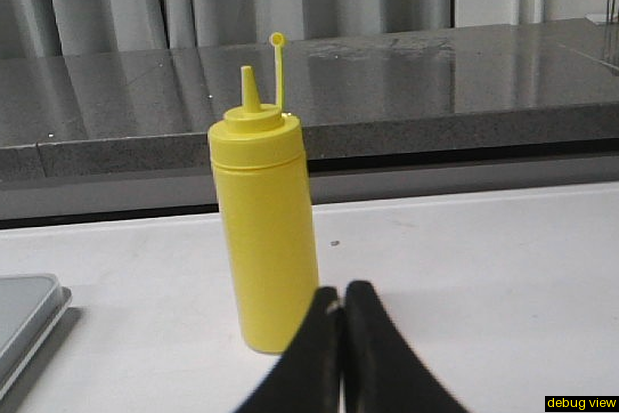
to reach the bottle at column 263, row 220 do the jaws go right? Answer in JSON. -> {"answer": false}
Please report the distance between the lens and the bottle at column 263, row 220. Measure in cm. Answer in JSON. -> {"answer_cm": 35.1}
